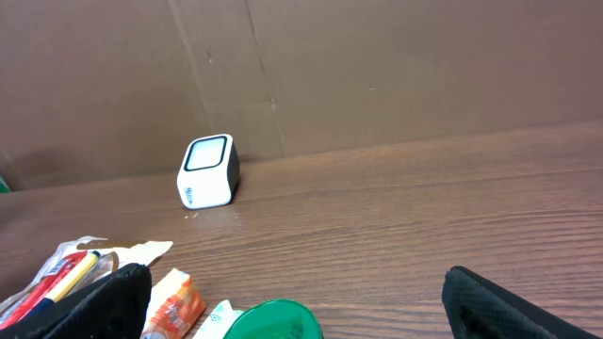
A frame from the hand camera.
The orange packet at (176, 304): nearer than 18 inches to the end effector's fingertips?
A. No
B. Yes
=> B
